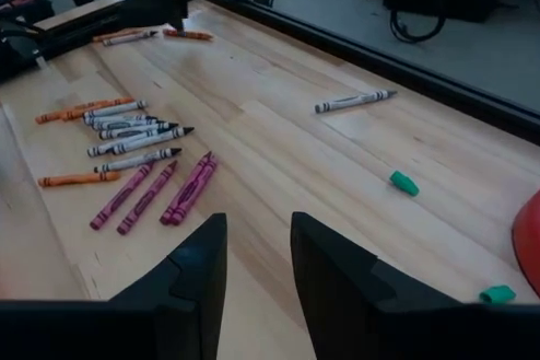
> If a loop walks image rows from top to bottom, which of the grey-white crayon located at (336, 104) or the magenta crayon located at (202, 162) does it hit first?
the grey-white crayon
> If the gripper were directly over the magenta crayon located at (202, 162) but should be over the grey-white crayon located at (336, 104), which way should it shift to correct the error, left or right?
right
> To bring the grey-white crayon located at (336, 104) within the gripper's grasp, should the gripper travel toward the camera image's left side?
no
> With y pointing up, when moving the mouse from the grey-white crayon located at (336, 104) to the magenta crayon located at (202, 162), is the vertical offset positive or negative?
negative
